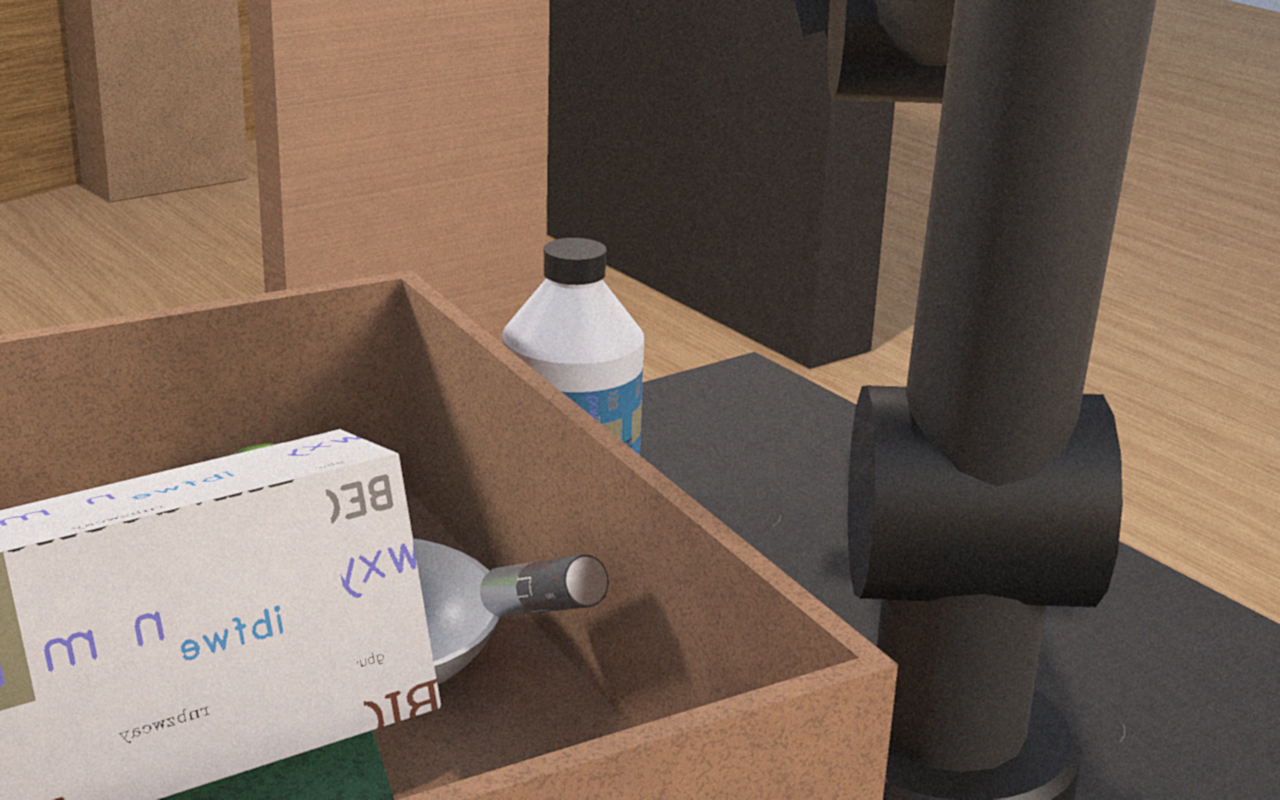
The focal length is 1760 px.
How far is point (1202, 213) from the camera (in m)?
3.50
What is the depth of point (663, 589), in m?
0.69
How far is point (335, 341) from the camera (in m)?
0.87
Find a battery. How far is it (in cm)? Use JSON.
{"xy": [545, 586], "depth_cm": 70.3}
